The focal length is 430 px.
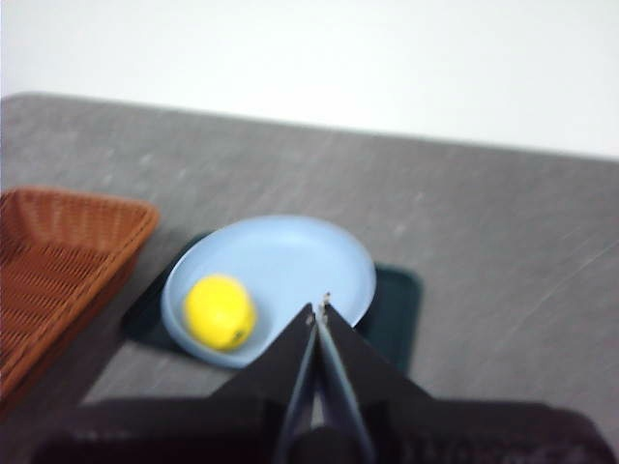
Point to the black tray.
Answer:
(392, 309)

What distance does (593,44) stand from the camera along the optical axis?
60.3 cm

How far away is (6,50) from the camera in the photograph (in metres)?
0.866

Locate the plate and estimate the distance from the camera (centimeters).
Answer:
(291, 261), 46.8 centimeters

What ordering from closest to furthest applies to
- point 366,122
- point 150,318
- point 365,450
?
1. point 365,450
2. point 150,318
3. point 366,122

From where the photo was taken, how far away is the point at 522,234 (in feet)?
1.715

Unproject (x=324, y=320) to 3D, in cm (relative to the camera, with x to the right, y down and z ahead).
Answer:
(0.2, 2.4, 11.5)

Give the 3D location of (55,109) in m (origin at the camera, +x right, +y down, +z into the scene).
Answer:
(-0.498, -0.230, 0.833)

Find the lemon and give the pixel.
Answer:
(221, 311)

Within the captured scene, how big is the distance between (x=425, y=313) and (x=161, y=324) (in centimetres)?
25.0

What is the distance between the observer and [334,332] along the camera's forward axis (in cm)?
10.7

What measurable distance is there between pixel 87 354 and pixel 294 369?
0.362m

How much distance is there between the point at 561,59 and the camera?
24.57 inches

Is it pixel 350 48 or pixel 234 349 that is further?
pixel 350 48

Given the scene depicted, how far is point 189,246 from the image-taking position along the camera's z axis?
1.636 feet

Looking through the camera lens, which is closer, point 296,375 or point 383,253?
point 296,375

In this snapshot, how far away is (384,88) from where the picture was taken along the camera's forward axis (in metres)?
0.716

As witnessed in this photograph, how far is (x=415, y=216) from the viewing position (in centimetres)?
55.5

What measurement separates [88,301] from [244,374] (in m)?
0.327

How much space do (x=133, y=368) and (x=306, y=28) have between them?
1.840 feet
